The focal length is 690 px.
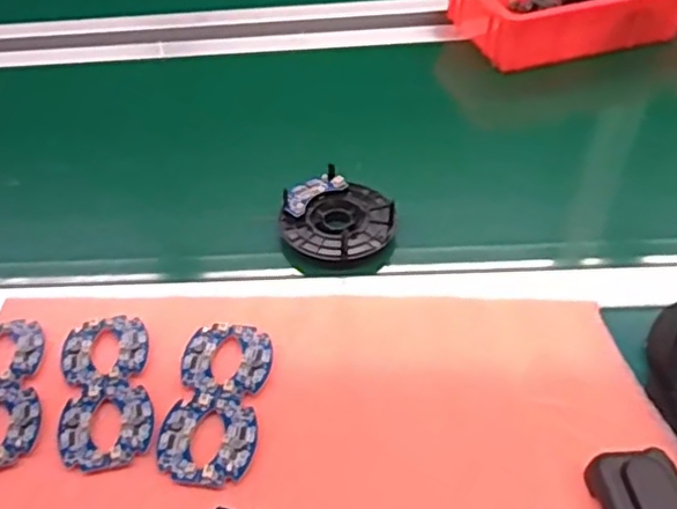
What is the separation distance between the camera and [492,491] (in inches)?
17.58

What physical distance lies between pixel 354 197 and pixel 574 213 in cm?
60.9

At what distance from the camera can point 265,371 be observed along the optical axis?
0.50 meters

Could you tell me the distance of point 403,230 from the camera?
1153 mm

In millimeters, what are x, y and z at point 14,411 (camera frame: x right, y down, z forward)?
(-232, 112, 468)

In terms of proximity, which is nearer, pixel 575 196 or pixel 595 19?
pixel 595 19

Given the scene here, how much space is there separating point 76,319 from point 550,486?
1.170 feet

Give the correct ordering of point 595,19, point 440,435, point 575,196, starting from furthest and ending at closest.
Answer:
1. point 575,196
2. point 595,19
3. point 440,435

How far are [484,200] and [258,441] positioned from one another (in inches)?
30.33

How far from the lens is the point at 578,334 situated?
0.54 m

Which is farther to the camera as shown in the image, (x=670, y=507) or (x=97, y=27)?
(x=97, y=27)

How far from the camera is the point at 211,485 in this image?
0.44m

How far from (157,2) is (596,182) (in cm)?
91.6

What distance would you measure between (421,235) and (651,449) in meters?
0.73

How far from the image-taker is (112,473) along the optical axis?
444 millimetres

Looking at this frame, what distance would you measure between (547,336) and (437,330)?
8.0 centimetres

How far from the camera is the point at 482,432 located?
477mm

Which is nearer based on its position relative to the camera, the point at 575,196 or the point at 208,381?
the point at 208,381

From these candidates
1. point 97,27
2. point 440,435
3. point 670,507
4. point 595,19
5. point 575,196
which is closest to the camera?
point 670,507

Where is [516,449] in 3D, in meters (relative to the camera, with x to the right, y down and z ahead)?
(0.114, 0.126, 0.469)

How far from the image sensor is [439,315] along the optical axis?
1.787 feet

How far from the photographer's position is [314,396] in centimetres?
48.7

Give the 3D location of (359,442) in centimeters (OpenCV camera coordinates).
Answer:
(1.2, 12.5, 46.5)
